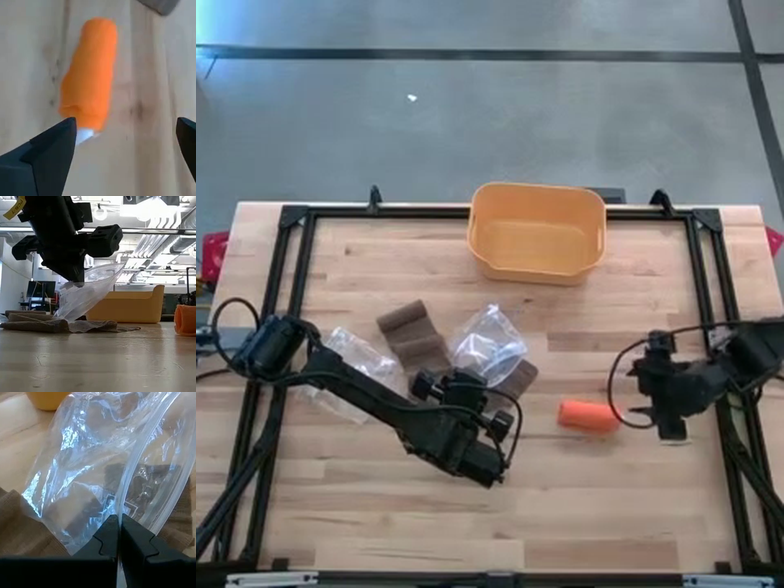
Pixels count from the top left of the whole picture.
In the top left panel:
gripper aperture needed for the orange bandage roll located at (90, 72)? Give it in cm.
Looks like 4.9 centimeters.
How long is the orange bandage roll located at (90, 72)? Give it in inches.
5.0 inches or so.
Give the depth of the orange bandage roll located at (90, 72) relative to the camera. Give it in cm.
It's roughly 17.6 centimeters from the lens.
